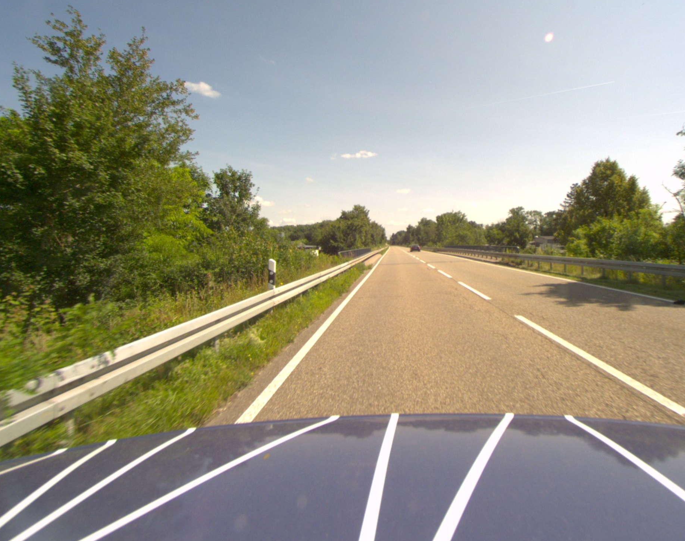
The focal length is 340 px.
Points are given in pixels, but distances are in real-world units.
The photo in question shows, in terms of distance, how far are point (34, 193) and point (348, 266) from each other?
36.1 ft

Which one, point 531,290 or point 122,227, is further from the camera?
point 122,227

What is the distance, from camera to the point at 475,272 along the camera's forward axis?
57.1ft

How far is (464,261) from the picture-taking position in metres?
27.2

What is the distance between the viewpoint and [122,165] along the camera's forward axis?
8885 millimetres

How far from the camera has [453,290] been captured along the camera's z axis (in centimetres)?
1125

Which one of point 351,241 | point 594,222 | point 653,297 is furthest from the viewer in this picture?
point 351,241

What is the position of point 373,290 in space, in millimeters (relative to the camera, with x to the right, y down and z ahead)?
(1238, 719, 12279)

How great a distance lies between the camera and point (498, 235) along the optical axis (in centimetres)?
4918

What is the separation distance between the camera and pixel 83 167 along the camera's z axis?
802 centimetres

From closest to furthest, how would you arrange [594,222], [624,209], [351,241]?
[624,209] < [594,222] < [351,241]

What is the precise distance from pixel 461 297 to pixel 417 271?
32.8 feet

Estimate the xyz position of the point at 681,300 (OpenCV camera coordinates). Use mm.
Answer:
(8484, 787, 7296)

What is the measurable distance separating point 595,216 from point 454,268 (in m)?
16.4

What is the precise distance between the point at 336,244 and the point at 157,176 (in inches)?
1780

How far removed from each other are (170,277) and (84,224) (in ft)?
13.4

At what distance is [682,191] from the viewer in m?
17.2

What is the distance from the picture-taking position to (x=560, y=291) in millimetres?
9869

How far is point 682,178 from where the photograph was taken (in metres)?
16.0

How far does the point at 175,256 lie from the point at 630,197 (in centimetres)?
3372

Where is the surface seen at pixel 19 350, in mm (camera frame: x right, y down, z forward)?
(-4874, 1195, 6251)

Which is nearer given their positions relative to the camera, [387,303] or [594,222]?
[387,303]
